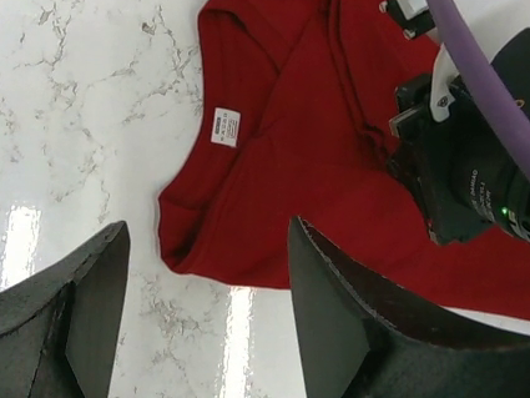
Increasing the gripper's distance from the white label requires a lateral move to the left.
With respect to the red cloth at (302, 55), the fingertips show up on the left side of the frame.
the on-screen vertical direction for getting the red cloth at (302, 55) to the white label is down
